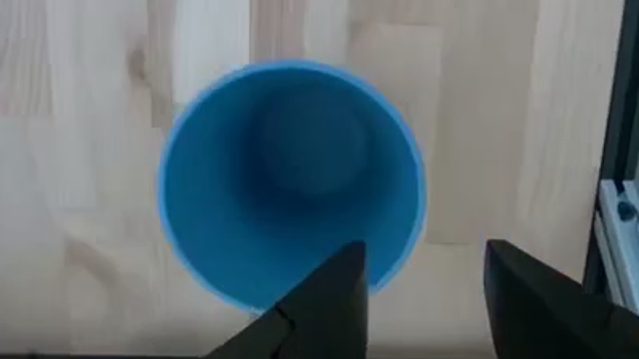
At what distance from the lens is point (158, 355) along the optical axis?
28.7 centimetres

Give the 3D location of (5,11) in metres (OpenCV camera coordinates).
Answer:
(-0.141, -0.076, 0.251)

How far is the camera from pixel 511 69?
24.8cm

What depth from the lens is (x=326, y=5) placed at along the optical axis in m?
0.245

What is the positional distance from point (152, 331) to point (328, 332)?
9.51 inches

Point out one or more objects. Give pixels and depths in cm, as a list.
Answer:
- blue cup [291, 184]: 26.3 cm

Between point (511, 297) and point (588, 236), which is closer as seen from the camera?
point (511, 297)

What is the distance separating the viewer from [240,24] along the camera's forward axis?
0.248 metres

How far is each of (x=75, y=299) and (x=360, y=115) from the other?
0.174 meters

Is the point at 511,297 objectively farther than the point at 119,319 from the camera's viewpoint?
No

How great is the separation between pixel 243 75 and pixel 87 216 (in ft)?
0.532

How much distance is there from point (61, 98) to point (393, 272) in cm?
18.7

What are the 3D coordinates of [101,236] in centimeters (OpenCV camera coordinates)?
(-10.8, 2.9, 27.4)

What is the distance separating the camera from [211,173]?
0.634 ft

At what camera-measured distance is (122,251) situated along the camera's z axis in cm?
27.5

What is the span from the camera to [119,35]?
25.2cm

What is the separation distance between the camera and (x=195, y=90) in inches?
10.07

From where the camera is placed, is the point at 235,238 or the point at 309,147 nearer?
the point at 235,238
